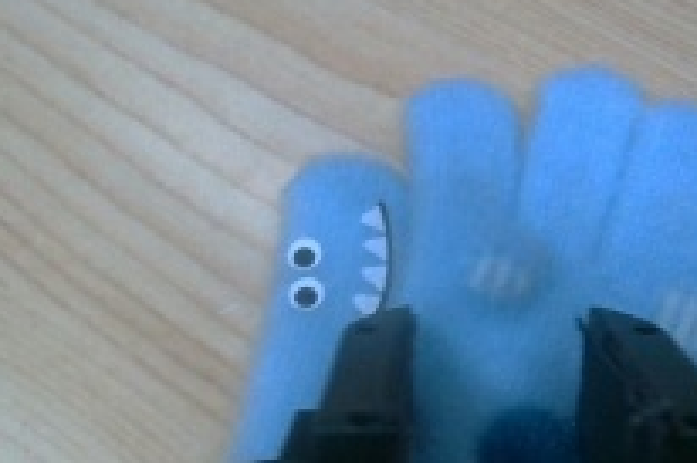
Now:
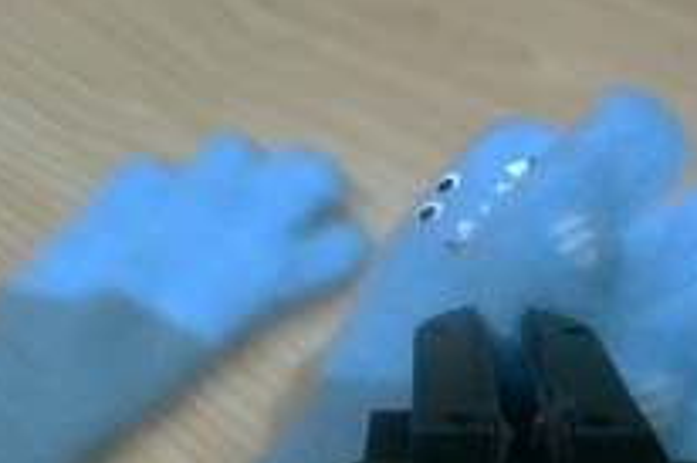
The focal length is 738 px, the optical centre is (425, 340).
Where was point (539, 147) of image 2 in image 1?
moved
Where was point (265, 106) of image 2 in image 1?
out of view
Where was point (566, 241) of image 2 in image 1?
moved
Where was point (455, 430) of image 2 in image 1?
on the gripper
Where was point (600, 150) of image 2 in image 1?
moved
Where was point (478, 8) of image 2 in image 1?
out of view
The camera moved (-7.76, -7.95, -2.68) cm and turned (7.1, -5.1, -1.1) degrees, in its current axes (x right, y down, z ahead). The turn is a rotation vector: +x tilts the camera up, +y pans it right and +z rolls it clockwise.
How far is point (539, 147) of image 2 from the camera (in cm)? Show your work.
Match in image 1: it moved, so can't triangulate
Depth by eye ~ 11.3 cm
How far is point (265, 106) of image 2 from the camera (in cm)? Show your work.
Match in image 1: out of view, so can't triangulate
Depth by eye ~ 25.2 cm
